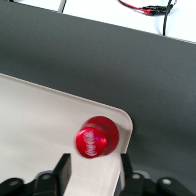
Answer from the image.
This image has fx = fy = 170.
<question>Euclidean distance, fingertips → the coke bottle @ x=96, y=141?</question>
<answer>25mm</answer>
